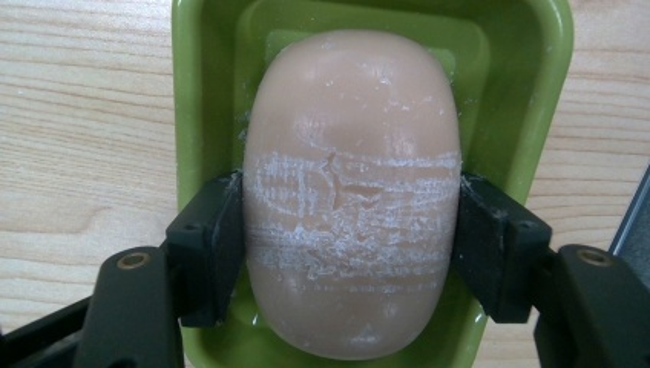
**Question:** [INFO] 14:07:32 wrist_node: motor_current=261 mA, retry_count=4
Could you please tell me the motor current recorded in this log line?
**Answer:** The recorded motor current is 261 mA.

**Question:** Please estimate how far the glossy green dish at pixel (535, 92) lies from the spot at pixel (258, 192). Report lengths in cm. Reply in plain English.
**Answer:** The glossy green dish at pixel (535, 92) and the spot at pixel (258, 192) are 7.0 cm apart.

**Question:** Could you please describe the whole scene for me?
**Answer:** A smooth, rounded, pinkish-beige bar that looks like soap is between two black gripper fingers, above a green tray. The tray rests on a surface with a light wood grain, and part of a dark object shows at the right edge.

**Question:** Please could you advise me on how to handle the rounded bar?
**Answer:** Grip it gently and evenly from both sides, as its smooth surface could slip.

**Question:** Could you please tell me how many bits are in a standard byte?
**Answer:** Eight bits

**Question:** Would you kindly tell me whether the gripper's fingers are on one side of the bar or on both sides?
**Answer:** On both sides

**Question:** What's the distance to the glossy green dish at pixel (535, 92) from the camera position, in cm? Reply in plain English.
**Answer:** The glossy green dish at pixel (535, 92) sits 7.9 cm from the camera.

